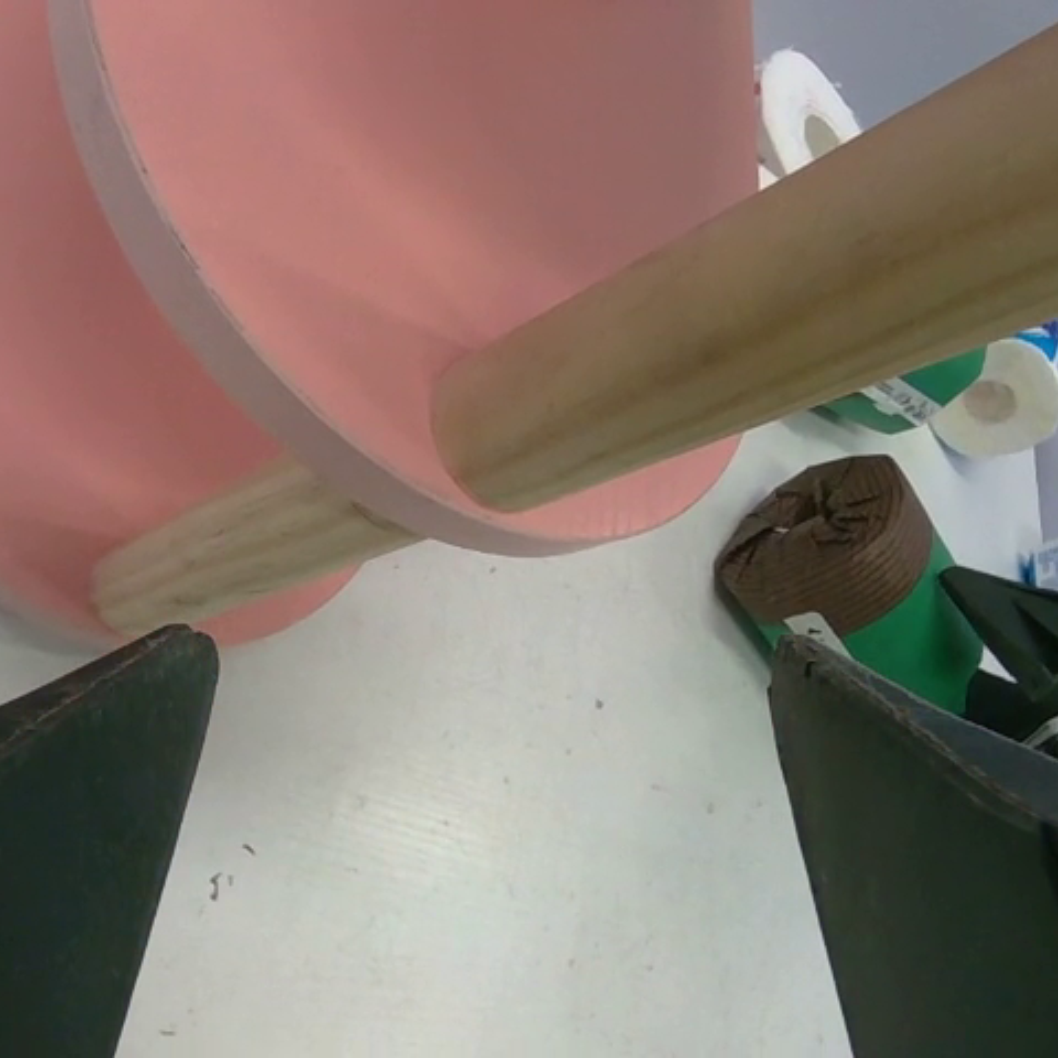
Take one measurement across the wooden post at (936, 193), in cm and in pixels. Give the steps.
Real span ≈ 2.8 cm
Endpoints: (907, 110), (989, 338)
Span in pixels = √((989 − 907)² + (338 − 110)²) = 242 px
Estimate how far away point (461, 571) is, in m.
0.418
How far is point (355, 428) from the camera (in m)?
0.157
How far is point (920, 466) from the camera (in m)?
0.763
